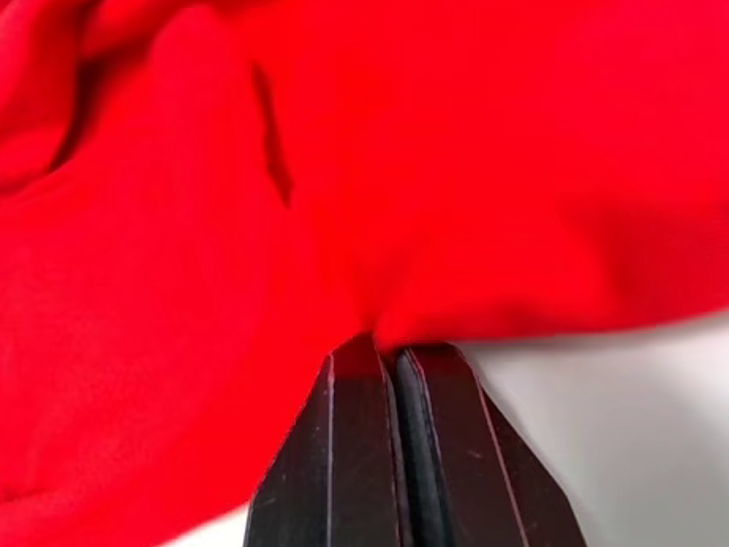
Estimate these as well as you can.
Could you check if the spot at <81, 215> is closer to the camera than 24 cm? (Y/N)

Y

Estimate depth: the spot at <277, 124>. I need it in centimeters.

11.6 cm

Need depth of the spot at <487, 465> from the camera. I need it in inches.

2.5 in

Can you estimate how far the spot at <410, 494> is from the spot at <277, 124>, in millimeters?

76 mm

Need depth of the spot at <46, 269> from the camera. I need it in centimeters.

14.6 cm

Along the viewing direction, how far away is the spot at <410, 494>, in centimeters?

6.5 cm

